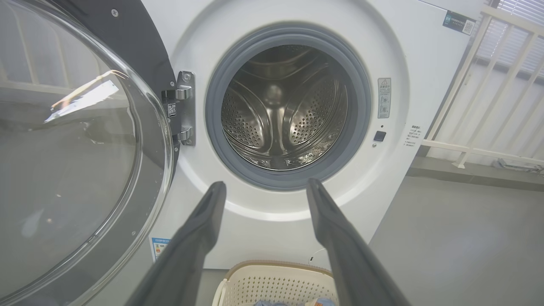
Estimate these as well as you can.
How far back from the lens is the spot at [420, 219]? Approximately 0.952 meters.
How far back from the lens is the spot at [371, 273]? Approximately 0.062 meters.
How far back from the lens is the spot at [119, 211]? Approximately 0.275 meters.
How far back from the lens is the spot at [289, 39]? Approximately 0.342 meters.
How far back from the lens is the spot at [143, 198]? Approximately 0.275 meters.
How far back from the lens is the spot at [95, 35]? Approximately 0.192 meters.
